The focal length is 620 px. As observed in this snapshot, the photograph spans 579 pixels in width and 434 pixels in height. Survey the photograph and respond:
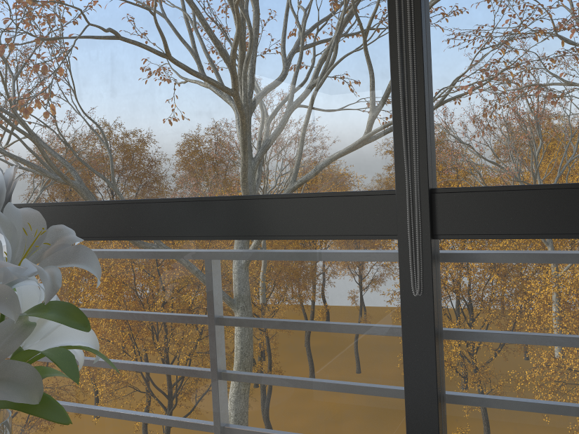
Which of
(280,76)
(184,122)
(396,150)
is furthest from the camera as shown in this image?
(280,76)

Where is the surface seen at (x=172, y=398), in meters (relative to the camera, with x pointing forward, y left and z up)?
(36.87, 6.81, -10.62)

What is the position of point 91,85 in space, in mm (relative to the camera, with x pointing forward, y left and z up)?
(3591, 1143, 758)

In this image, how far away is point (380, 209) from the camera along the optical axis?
1.18m

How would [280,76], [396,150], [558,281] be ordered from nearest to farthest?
[396,150] → [280,76] → [558,281]

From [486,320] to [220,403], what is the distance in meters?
47.9

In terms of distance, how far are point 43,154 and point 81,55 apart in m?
9.59

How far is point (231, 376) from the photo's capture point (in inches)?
189

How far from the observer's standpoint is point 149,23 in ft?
11.1

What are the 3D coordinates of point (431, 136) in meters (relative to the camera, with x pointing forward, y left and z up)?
(4.68, -1.08, 0.61)

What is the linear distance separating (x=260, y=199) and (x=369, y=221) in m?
0.24

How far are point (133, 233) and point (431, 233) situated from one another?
0.68 metres

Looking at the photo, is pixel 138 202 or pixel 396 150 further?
pixel 138 202

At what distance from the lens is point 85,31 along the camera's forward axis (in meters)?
3.54

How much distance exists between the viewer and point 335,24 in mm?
3115

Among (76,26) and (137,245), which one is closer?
(76,26)

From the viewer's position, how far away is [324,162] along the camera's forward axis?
1318cm

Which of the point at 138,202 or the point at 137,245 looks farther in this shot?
the point at 137,245

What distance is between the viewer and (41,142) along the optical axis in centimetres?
1326

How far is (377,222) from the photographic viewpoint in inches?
46.5

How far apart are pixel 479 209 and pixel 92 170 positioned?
41.9ft

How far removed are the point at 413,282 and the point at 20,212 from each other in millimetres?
696

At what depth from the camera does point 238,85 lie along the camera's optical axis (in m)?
14.3
